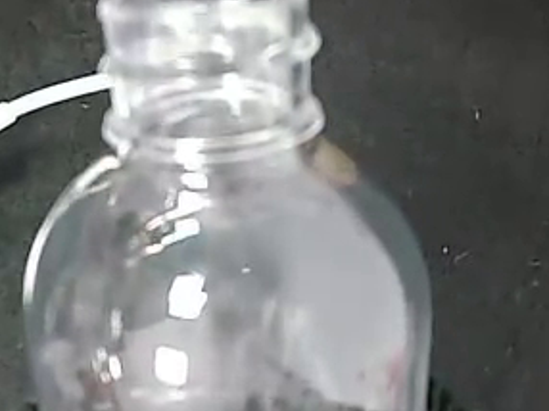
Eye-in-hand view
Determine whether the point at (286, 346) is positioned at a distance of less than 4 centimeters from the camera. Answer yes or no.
no

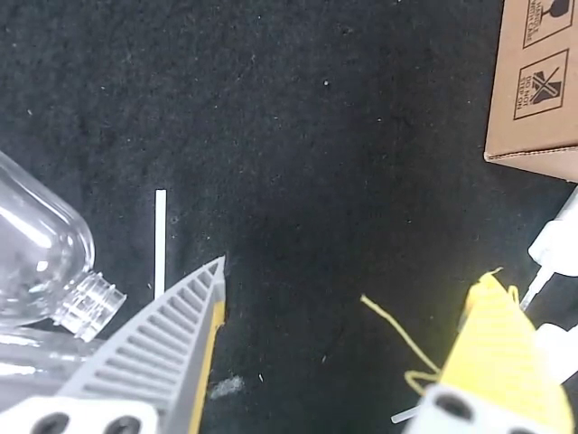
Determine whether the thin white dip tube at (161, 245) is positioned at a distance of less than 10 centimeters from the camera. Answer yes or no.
no

